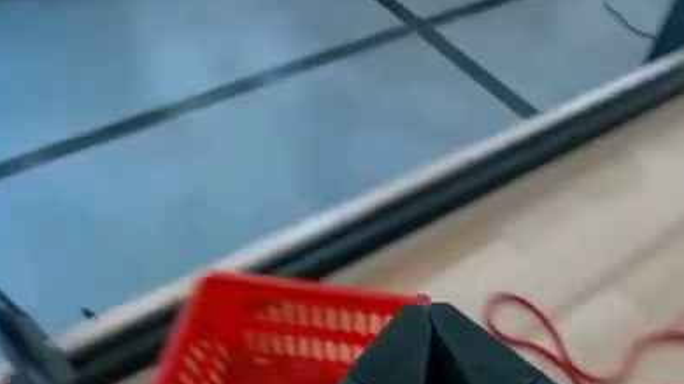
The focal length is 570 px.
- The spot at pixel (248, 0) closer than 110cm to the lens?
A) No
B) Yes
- A
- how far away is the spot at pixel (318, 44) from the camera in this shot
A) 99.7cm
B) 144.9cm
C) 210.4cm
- C
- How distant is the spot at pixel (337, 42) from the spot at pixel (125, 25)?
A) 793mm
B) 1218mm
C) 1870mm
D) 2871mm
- A
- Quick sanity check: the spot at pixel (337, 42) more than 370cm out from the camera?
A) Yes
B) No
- B
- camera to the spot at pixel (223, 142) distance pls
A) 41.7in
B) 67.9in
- B
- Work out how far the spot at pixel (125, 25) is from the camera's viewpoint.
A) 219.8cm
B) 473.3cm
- A
